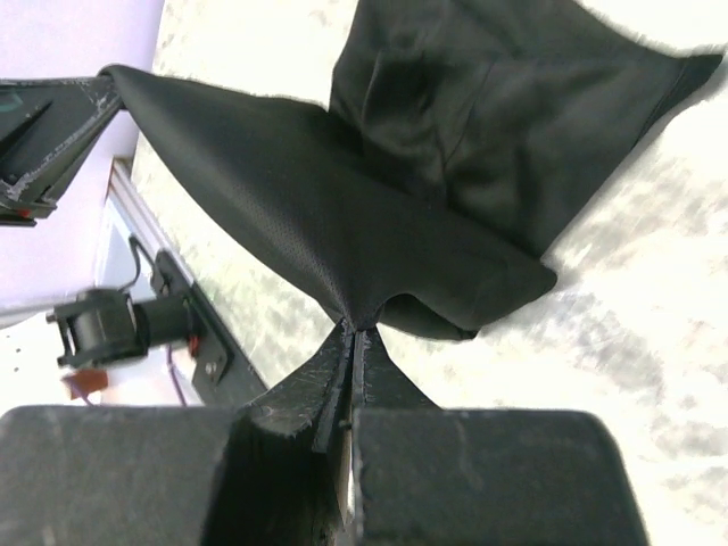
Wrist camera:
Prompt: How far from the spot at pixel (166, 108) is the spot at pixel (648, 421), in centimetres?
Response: 30.1 cm

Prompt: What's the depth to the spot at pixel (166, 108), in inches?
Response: 7.8 in

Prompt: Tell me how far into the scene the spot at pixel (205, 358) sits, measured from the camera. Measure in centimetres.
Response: 57.0 cm

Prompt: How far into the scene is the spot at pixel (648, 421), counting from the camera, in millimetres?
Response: 253 mm

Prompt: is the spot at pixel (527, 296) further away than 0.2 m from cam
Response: yes

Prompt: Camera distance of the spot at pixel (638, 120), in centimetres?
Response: 23.3 cm

